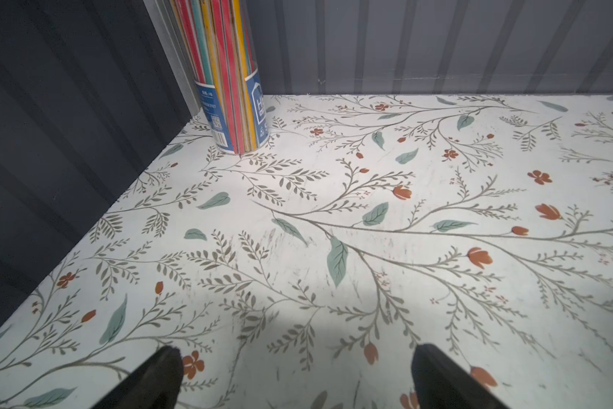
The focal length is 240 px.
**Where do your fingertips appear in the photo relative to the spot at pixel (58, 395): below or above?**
above

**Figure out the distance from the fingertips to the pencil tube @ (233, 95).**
0.225 m

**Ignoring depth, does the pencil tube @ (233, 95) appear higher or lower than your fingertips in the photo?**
higher

